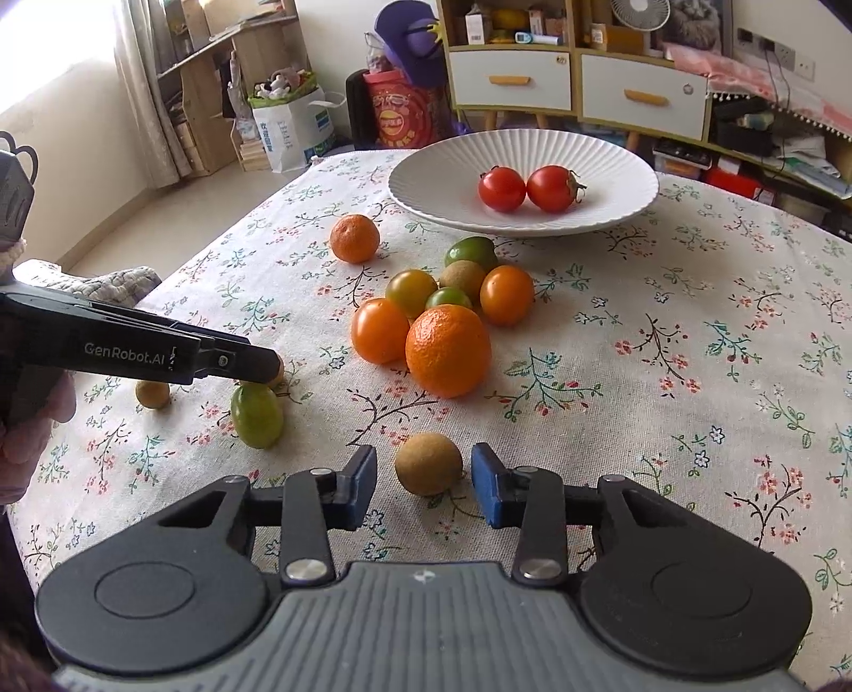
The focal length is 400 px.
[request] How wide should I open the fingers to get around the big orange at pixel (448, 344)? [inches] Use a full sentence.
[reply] The real-world width of the big orange at pixel (448, 344) is close to 1.5in.
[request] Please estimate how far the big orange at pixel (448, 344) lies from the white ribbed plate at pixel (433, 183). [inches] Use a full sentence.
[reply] The big orange at pixel (448, 344) and the white ribbed plate at pixel (433, 183) are 7.4in apart.
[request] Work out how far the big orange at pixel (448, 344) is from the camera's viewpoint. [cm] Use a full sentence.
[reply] Measured from the camera, the big orange at pixel (448, 344) is 16.8cm away.
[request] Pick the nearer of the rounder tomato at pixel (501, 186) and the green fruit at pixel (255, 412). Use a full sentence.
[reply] Checking the rounder tomato at pixel (501, 186) against the green fruit at pixel (255, 412), the one with less depth is the green fruit.
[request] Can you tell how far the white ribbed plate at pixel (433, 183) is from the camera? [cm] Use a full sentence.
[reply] In camera coordinates, the white ribbed plate at pixel (433, 183) has a depth of 29.9cm.
